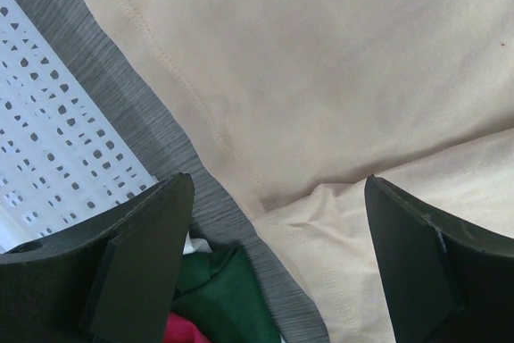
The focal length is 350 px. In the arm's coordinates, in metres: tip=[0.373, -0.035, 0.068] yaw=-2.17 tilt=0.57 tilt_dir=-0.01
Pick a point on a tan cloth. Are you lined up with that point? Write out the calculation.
Tan cloth: at (319, 57)
Spot straight below the gripper: (311, 136)
Gap right in the image ≈ 0.003 m
Gap up in the image ≈ 0.045 m
Image right, in the arm's axes = (cos(yaw), sin(yaw)) = (cos(-2.17), sin(-2.17)) = (-0.564, -0.826)
Image up, in the arm's axes = (-sin(yaw), cos(yaw)) = (0.826, -0.564)
Move = gap right × image right + gap up × image up = 0.003 × (-0.564, -0.826) + 0.045 × (0.826, -0.564) = (0.035, -0.028) m
New position = tip + move = (0.373, -0.035) + (0.035, -0.028) = (0.408, -0.063) m
Length of the move = √(0.035² + (-0.028)²) = 0.045 m
Lined up (within 0.02 m)? 0.045 ≥ 0.02, so no
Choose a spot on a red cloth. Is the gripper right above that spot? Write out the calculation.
Red cloth: at (183, 338)
Spot straight below the gripper: (311, 136)
Gap right in the image ≈ -0.070 m
Gap up in the image ≈ -0.136 m
Image right, in the arm's axes = (cos(yaw), sin(yaw)) = (cos(-2.17), sin(-2.17)) = (-0.564, -0.826)
Image up, in the arm's axes = (-sin(yaw), cos(yaw)) = (0.826, -0.564)
Move = gap right × image right + gap up × image up = -0.070 × (-0.564, -0.826) + (-0.136) × (0.826, -0.564) = (-0.073, 0.135) m
New position = tip + move = (0.373, -0.035) + (-0.073, 0.135) = (0.300, 0.100) m
Length of the move = √((-0.073)² + 0.135²) = 0.153 m
Lined up (within 0.02 m)? 0.153 ≥ 0.02, so no
